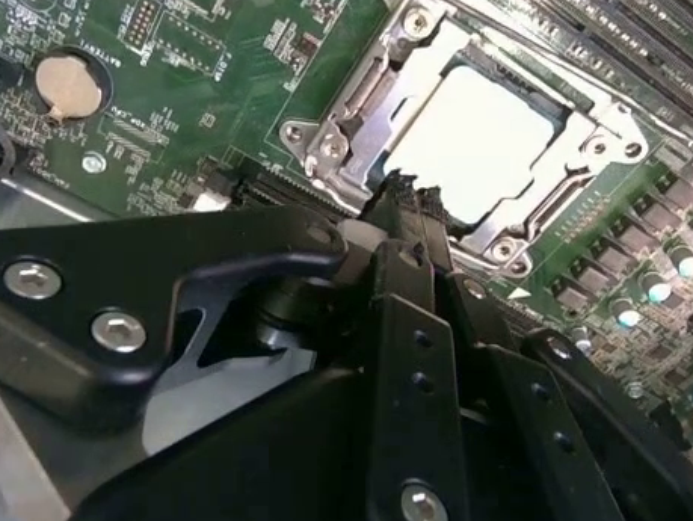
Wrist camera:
Q: Where along the depth axis is the coin battery near column 73, row 80, counting from the camera, in mm? Leave out the unit.
A: 182
Q: Please report the distance between the lens and the cpu cover near column 335, row 118. I need it in mm. Leave out the unit.
A: 185
Q: Let me check the distance from point column 110, row 171 to the coin battery near column 73, row 80. I need it in mm. Leave out the unit.
A: 34
Q: Say the depth of point column 43, row 195. I need it in mm. Leave out the unit.
A: 206
Q: What's the length of the vector from point column 308, row 169 to the cpu cover near column 335, row 118, in mm? Leave out the unit.
A: 20
Q: Order point column 110, row 171 and point column 364, row 369 by distance to the camera: which is closest?
A: point column 364, row 369
Q: Depth estimate for point column 308, row 169, please. I need it in mm. Leave out the unit.
A: 195
Q: Which one is less deep in the scene, point column 479, row 138 or point column 71, row 354?
A: point column 71, row 354
